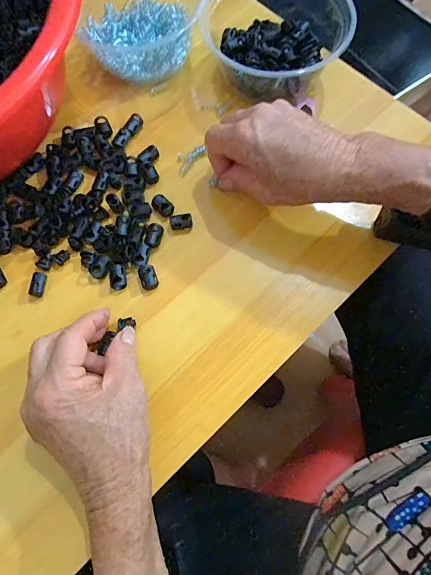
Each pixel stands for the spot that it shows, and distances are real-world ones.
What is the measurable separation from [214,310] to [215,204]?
0.331 ft

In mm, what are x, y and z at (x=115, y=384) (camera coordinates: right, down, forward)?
(-67, 66, 254)

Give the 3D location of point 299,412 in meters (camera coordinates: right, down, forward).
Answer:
(0.172, 0.256, 0.773)

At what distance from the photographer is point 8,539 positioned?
0.269 m

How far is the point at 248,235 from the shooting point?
0.335 meters

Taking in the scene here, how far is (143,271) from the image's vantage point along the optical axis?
1.041ft

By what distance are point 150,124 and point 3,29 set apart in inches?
5.96

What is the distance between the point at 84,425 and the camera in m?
0.233

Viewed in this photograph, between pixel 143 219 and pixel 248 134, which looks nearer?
pixel 248 134

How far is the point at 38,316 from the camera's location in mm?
315

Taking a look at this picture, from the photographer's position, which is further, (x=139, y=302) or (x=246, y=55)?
(x=246, y=55)

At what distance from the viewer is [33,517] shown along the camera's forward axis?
286 mm

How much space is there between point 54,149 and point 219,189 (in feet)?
0.529

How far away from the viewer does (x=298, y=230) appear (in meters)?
0.334

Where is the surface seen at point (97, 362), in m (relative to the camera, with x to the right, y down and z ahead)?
(-0.091, 0.058, 0.290)

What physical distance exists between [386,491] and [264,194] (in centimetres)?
25.2

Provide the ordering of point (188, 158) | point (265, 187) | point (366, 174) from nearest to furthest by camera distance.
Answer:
point (366, 174), point (265, 187), point (188, 158)

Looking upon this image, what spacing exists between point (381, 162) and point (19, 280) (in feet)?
0.977

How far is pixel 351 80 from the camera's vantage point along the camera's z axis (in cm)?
39.1

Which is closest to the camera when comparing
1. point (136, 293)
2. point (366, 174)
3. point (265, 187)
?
point (366, 174)

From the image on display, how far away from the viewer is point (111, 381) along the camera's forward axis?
25.5cm

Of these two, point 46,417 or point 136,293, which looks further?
point 136,293

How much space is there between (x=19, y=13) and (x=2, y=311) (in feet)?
0.879
